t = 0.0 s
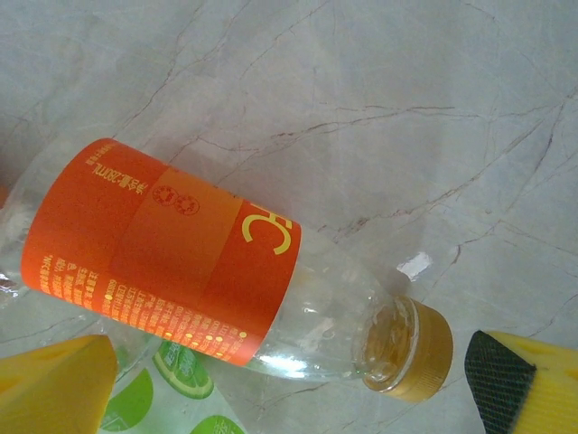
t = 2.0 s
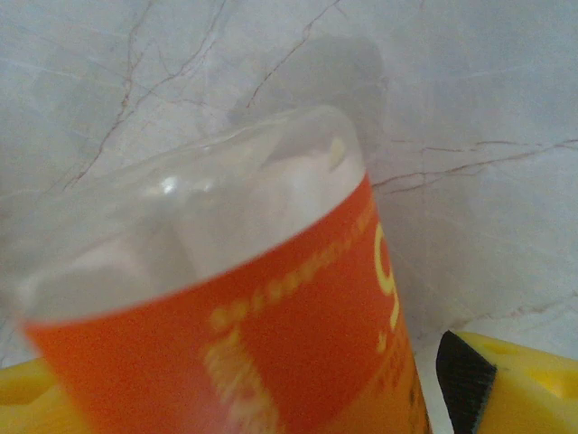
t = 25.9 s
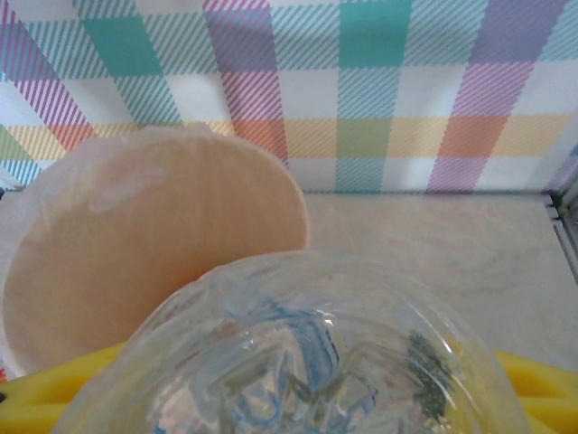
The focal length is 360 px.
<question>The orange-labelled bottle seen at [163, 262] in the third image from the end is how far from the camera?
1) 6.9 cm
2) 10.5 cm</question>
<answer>2) 10.5 cm</answer>
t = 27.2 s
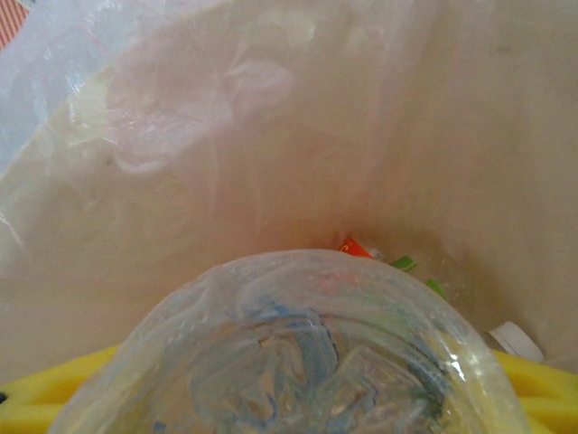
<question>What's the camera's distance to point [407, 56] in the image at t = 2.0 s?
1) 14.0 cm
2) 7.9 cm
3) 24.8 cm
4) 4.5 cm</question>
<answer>2) 7.9 cm</answer>
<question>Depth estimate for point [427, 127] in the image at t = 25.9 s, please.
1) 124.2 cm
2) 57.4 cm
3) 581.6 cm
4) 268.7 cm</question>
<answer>2) 57.4 cm</answer>
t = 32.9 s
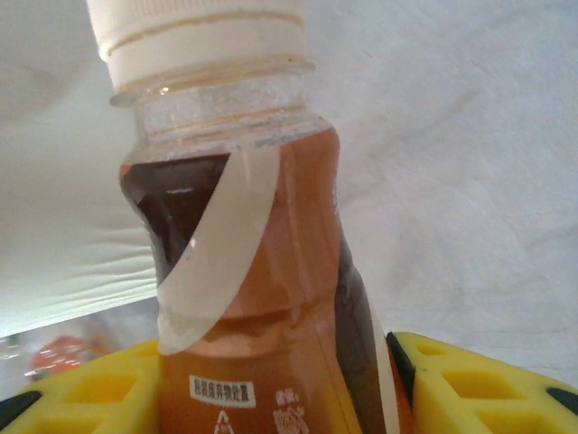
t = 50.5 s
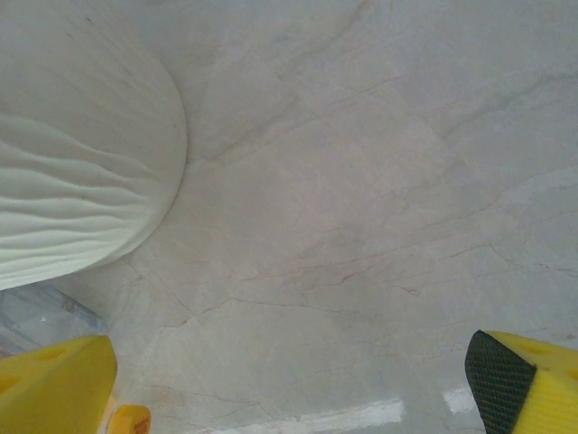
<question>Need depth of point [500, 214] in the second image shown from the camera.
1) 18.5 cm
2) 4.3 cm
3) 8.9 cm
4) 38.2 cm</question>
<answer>3) 8.9 cm</answer>
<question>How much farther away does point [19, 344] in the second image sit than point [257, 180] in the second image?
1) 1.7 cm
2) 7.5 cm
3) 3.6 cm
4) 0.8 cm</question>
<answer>3) 3.6 cm</answer>
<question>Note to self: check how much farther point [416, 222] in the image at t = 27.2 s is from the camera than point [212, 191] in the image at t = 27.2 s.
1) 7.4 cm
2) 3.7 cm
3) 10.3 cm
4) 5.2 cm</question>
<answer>4) 5.2 cm</answer>
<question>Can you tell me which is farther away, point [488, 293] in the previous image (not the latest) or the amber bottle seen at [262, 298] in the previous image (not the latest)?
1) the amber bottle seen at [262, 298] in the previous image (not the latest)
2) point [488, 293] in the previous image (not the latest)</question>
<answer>2) point [488, 293] in the previous image (not the latest)</answer>
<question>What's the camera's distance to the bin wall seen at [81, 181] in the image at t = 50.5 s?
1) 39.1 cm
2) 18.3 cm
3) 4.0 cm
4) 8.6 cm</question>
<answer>2) 18.3 cm</answer>
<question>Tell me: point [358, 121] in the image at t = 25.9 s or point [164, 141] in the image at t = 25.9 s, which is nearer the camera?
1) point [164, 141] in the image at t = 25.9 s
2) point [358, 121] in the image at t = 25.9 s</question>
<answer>1) point [164, 141] in the image at t = 25.9 s</answer>
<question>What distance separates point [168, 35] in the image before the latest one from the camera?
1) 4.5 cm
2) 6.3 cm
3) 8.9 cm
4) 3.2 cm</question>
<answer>2) 6.3 cm</answer>
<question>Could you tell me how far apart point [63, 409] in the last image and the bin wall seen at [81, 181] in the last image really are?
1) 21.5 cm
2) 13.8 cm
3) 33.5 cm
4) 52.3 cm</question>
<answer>2) 13.8 cm</answer>
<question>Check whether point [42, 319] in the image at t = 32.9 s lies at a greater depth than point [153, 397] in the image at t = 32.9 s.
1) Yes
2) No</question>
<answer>1) Yes</answer>
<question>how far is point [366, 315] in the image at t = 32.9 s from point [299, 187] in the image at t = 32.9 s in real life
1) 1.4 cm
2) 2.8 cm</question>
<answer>2) 2.8 cm</answer>
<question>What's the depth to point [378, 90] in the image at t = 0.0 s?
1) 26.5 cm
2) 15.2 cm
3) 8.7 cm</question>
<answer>2) 15.2 cm</answer>
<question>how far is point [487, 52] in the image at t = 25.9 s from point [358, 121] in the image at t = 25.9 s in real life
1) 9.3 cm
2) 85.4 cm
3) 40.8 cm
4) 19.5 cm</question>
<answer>4) 19.5 cm</answer>
